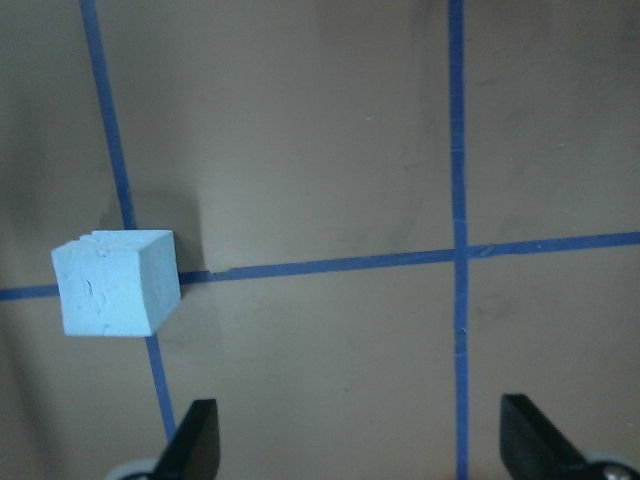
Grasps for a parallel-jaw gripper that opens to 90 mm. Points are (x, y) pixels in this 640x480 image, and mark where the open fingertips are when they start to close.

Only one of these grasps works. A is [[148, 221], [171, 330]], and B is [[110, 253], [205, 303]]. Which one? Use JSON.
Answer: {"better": "A", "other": "finger_hits_object"}

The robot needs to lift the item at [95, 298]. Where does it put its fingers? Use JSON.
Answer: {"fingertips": [[104, 225], [163, 327]]}

